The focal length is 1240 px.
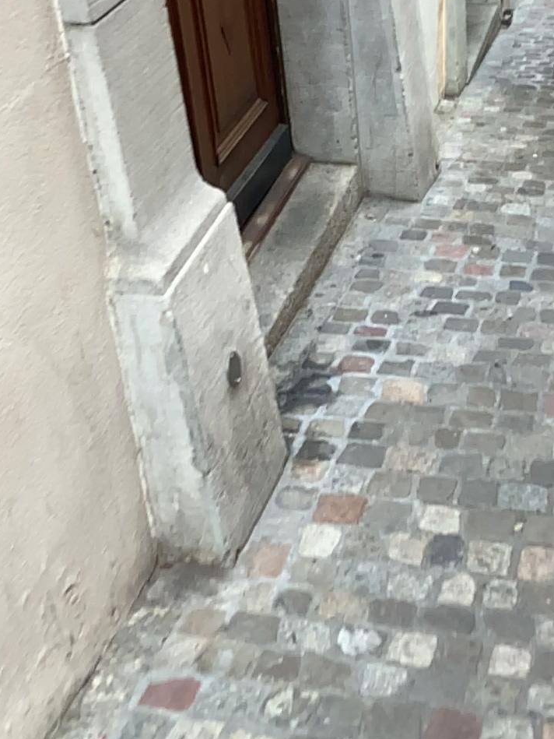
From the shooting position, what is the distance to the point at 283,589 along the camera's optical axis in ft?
7.96

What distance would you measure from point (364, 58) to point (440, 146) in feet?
2.60

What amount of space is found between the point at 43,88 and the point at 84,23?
0.14 metres

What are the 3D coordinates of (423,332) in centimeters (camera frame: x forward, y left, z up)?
(333, -39, 10)

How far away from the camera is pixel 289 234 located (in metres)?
3.72

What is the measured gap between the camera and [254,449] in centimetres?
258

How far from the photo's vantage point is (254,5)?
12.2 ft

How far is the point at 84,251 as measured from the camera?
2162 mm

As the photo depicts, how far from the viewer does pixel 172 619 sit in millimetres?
2372

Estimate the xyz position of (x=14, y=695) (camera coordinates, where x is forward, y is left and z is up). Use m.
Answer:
(2.01, 0.40, -0.50)

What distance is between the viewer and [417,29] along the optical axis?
4390mm

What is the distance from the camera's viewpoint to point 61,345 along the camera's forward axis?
2096 millimetres

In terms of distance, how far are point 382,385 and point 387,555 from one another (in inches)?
26.9

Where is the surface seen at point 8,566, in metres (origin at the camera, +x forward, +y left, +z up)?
(1.97, 0.41, -0.30)

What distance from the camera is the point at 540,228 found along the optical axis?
392 centimetres
